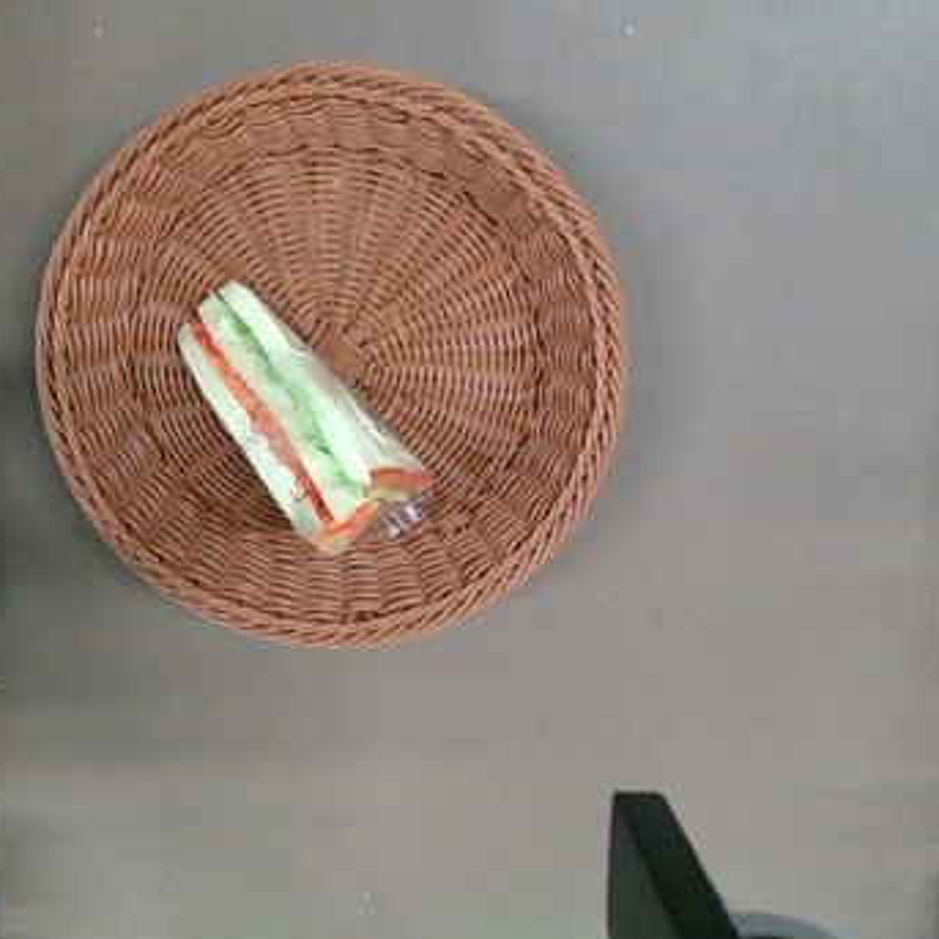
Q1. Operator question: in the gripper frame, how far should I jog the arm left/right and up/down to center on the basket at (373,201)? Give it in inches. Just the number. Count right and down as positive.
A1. 0.3, -4.9

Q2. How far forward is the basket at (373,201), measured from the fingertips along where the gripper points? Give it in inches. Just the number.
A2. 15.9

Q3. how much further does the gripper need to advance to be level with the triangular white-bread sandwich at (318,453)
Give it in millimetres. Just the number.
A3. 331

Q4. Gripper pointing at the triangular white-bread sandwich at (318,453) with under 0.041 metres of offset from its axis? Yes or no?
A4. yes

